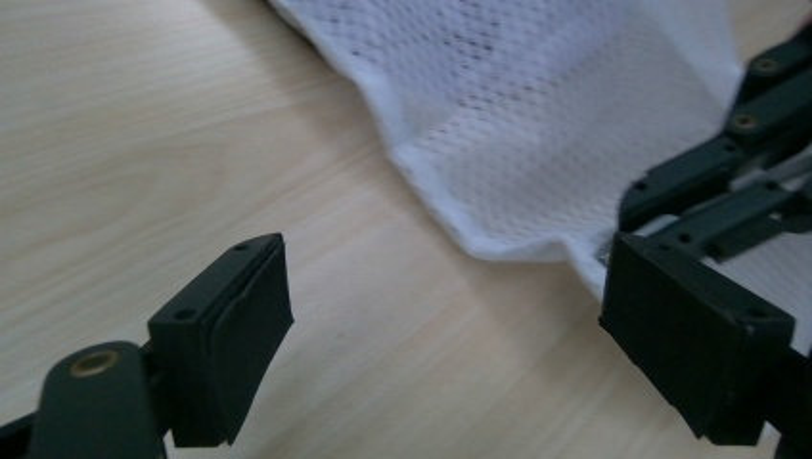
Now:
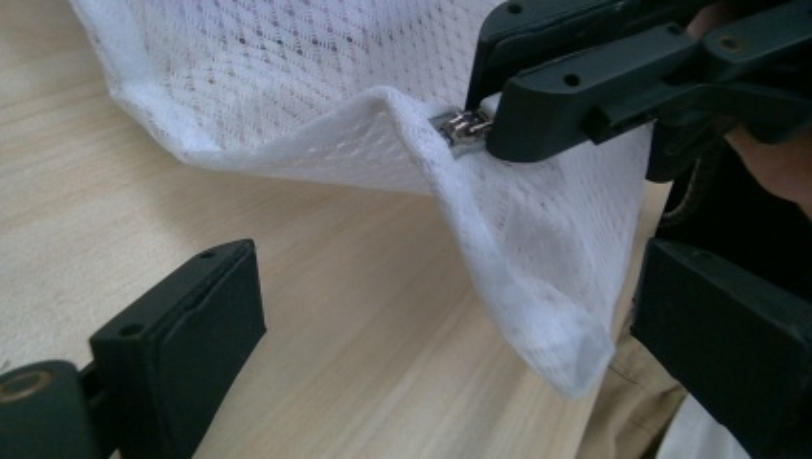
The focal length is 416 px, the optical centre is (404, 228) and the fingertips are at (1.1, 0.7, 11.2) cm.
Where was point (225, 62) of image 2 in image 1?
[453, 123]
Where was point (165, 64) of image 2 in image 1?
[415, 128]
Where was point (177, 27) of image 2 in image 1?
[423, 101]
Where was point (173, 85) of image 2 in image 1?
[422, 146]
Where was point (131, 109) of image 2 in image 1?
[400, 169]
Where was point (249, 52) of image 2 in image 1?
[469, 113]
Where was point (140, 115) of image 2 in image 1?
[406, 174]
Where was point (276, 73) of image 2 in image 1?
[491, 128]
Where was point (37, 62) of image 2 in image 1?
[335, 138]
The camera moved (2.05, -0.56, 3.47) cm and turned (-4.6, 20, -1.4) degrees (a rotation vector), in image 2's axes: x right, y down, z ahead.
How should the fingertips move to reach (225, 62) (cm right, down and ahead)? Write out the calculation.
Same point in image 1: (453, 123)
Lens distortion: small
With the camera's turn undone = (453, 123) rotated by (4.6, -20, 1.4) degrees = (308, 83)
Disparity in x = 308 - 225 = 83 px
Pixels from centre = 308 - 404 = -96 px
Depth = (focal length * move right - pixels from centre * move ahead) / disparity = (416 * 2.05 - (-96) * 3.47) / 83 = (852.8 - (-333.12)) / 83 = 1185.92 / 83 = 14.3 cm
Right of the camera = (x - centre x) * depth / focal length = (225 - 404) * 14.3 / 416 = -6.2 cm
Down from the camera = (y - centre y) * depth / focal length = (62 - 228) * 14.3 / 416 = -5.7 cm
Offset = (right, down, depth) - fingertips = (-6.2, -5.7, 14.3) - (1.1, 0.7, 11.2) = (-7.3, -6.4, 3.1) cm
Would the fingertips close on that exact spot? no
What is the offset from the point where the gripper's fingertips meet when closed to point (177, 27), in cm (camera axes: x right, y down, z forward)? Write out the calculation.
Same point in image 1: (423, 101)
Lens distortion: small
With the camera's turn undone = (423, 101) rotated by (4.6, -20, 1.4) degrees = (276, 55)
Disparity in x = 276 - 177 = 99 px
Pixels from centre = 276 - 404 = -128 px
Depth = (focal length * move right - pixels from centre * move ahead) / disparity = (416 * 2.05 - (-128) * 3.47) / 99 = (852.8 - (-444.16)) / 99 = 1296.96 / 99 = 13.1 cm
Right of the camera = (x - centre x) * depth / focal length = (177 - 404) * 13.1 / 416 = -7.1 cm
Down from the camera = (y - centre y) * depth / focal length = (27 - 228) * 13.1 / 416 = -6.3 cm
Offset = (right, down, depth) - fingertips = (-7.1, -6.3, 13.1) - (1.1, 0.7, 11.2) = (-8.2, -7.0, 1.9) cm
Would the fingertips close on that exact spot? no
